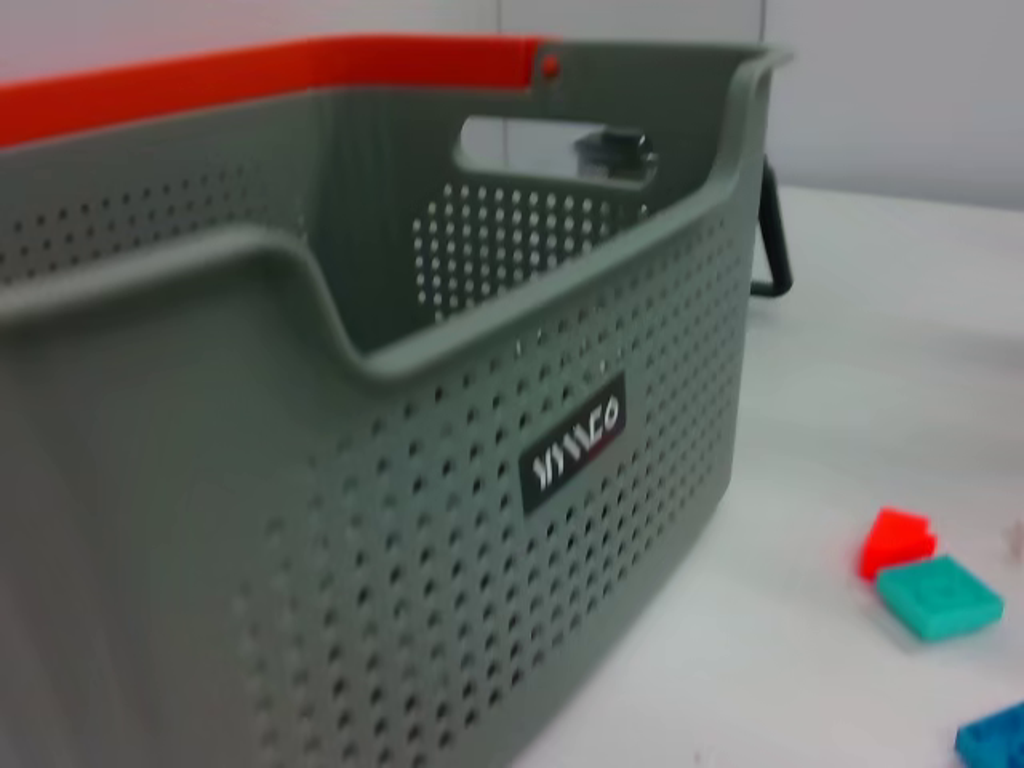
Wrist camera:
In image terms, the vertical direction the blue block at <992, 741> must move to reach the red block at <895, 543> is up.
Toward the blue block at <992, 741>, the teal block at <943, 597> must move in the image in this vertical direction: down.
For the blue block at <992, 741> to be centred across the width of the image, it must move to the left.
